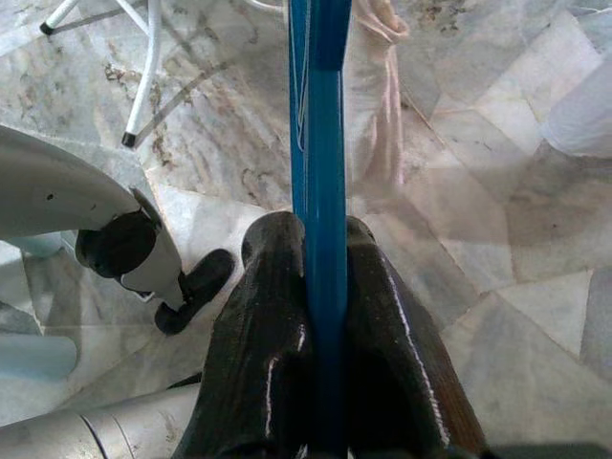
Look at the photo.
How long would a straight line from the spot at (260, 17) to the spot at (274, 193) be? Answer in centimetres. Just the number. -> 51.6
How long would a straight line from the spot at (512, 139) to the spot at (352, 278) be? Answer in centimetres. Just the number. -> 88.7
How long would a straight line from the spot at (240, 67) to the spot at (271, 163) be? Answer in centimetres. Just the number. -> 28.8
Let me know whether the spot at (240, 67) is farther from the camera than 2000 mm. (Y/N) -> N
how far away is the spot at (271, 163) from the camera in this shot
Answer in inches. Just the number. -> 32.7
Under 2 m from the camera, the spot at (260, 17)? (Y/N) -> Y
